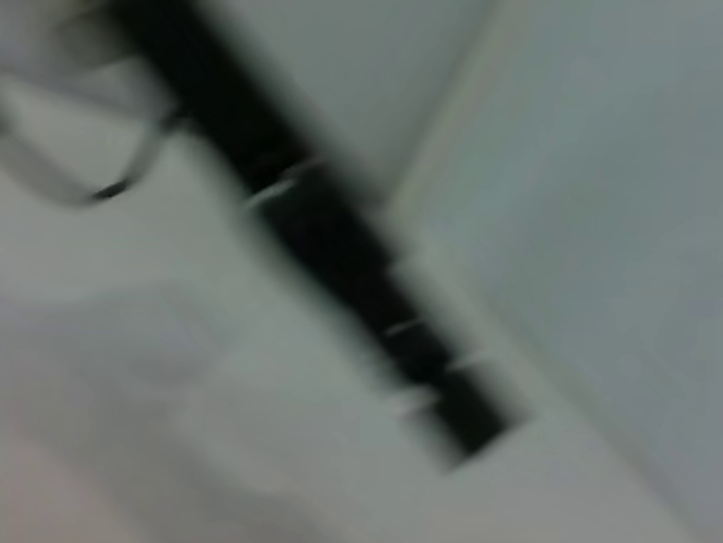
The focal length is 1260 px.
point x=281, y=36 depth estimate: 67.7 centimetres
point x=457, y=76 depth estimate: 74.7 centimetres
point x=177, y=370 depth estimate: 48.8 centimetres
point x=313, y=103 depth estimate: 70.8 centimetres
point x=168, y=300 depth estimate: 53.9 centimetres
point x=174, y=300 depth estimate: 54.1 centimetres
